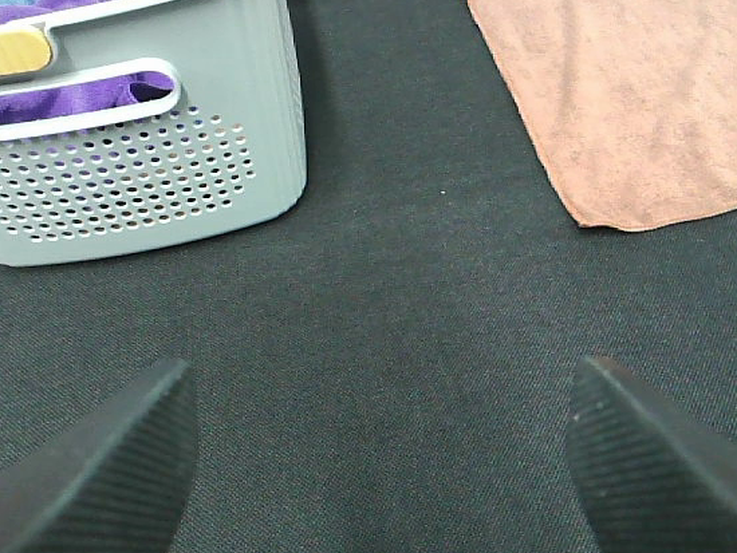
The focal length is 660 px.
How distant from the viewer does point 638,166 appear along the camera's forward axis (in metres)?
0.486

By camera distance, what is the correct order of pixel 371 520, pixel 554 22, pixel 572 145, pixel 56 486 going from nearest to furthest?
pixel 56 486
pixel 371 520
pixel 572 145
pixel 554 22

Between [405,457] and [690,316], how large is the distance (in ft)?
0.646

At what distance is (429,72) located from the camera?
0.567 meters

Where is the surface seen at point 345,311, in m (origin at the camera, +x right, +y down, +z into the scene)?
(-0.015, 0.022, 0.425)

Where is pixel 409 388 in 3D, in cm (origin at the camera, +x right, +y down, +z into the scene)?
(2.4, 6.5, 39.0)

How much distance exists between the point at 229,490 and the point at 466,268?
0.198m

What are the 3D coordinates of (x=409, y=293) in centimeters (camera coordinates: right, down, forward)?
(2.7, 1.1, 43.0)

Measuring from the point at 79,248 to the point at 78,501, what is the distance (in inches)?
15.84

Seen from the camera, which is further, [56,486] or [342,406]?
[342,406]

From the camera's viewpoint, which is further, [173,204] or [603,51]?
[603,51]

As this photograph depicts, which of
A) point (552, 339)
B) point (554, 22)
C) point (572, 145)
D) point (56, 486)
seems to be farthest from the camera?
point (554, 22)

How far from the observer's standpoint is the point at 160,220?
1.436 ft

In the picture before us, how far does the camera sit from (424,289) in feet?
1.416

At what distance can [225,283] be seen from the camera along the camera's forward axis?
17.53 inches

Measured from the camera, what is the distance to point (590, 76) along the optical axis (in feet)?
1.806

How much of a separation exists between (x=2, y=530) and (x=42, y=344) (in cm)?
39.4

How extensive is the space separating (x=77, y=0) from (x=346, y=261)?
0.900 ft

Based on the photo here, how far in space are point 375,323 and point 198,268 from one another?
13.0 centimetres

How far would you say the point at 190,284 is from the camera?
1.464 feet

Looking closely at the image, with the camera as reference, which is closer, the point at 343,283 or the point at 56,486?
the point at 56,486

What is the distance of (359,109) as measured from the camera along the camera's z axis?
543mm

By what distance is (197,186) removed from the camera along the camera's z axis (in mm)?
422
